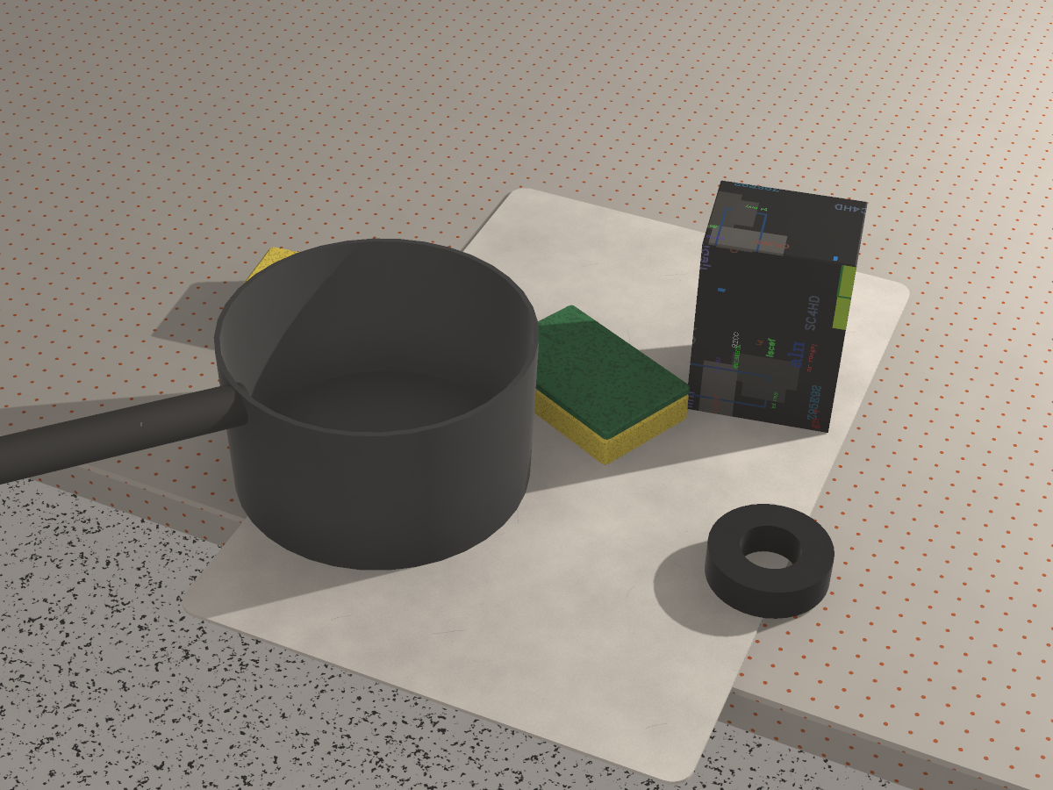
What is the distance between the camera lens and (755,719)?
2.885ft

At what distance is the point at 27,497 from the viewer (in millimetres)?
2126

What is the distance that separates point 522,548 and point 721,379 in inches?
6.37

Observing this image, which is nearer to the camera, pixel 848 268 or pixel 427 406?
pixel 848 268

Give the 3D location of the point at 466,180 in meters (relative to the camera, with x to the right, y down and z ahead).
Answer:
(-0.041, -0.148, 1.225)

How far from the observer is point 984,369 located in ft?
3.52

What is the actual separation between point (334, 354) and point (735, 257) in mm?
242

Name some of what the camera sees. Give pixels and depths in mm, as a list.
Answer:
- box (773, 305): 975 mm
- pot (351, 373): 1048 mm

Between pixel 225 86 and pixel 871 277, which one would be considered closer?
pixel 871 277

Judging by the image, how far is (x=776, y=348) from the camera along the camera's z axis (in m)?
0.99

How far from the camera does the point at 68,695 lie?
1.89 m

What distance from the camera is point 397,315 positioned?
1026 mm

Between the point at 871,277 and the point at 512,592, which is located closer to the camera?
the point at 512,592

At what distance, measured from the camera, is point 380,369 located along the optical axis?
105.1 cm

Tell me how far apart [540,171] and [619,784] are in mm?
806

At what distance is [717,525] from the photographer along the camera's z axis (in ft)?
3.06

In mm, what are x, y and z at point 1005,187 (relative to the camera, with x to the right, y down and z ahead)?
(332, -144, 1232)

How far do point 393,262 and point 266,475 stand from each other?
0.522 ft
